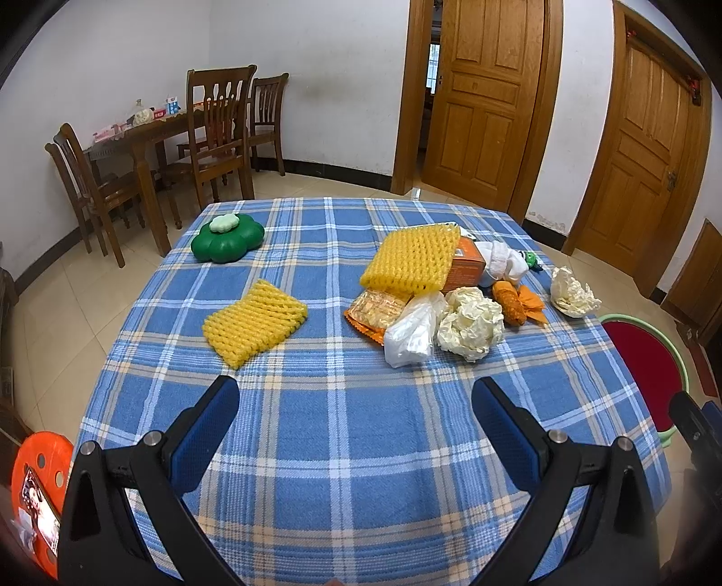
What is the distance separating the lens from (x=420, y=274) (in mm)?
223

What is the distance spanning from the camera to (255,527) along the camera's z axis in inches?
4.54

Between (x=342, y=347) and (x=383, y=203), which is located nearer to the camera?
(x=342, y=347)

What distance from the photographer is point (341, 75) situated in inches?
59.67

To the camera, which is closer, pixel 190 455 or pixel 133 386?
pixel 190 455

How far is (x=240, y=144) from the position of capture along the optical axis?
125.2 centimetres

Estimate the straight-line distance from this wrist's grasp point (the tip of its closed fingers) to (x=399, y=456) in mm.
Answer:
79

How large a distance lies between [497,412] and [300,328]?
7.20 inches

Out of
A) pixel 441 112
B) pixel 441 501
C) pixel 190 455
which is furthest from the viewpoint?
pixel 441 112

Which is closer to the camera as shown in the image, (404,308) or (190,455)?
(190,455)

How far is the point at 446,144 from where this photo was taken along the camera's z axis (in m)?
1.865

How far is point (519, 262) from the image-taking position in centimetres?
25.7

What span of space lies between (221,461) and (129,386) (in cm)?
11.5

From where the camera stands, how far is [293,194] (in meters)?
1.879

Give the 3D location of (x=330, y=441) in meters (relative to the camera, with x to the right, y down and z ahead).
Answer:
(-0.018, 0.094, 0.165)

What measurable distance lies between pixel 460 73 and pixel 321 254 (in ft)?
6.951

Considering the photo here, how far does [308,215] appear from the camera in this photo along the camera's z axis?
400mm

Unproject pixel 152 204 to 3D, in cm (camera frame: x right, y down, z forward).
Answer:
(-102.1, -46.6, 105.0)

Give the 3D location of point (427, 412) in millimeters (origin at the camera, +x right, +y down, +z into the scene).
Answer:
(50, 82, 183)

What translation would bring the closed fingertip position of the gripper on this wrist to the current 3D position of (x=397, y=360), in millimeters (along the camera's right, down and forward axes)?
(30, 12, 72)

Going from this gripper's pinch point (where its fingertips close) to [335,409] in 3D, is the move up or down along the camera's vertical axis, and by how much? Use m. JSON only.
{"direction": "down", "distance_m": 0.043}

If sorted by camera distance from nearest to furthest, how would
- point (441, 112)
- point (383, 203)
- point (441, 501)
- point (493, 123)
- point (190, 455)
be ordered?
point (190, 455) < point (441, 501) < point (383, 203) < point (493, 123) < point (441, 112)

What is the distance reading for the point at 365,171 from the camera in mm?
1953

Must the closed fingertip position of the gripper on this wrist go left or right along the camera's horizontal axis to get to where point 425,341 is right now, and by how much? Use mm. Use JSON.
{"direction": "right", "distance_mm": 50}

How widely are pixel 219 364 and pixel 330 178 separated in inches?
85.85

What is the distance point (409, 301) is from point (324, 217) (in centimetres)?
22.2

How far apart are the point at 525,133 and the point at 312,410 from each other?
6.766ft
